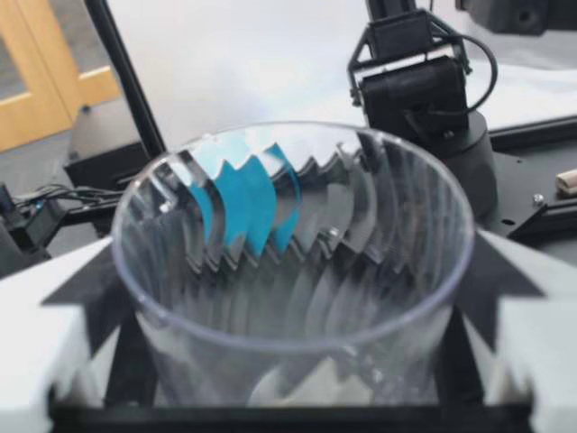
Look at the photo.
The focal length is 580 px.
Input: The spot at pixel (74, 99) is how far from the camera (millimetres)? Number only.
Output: 3028
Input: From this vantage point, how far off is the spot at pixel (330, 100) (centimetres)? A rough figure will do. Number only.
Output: 85
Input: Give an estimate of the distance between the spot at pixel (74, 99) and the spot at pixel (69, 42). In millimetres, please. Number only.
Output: 309
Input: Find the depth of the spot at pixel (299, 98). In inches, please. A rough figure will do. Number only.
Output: 33
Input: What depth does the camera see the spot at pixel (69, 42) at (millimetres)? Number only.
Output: 3048
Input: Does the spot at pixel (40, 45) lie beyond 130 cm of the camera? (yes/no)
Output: yes
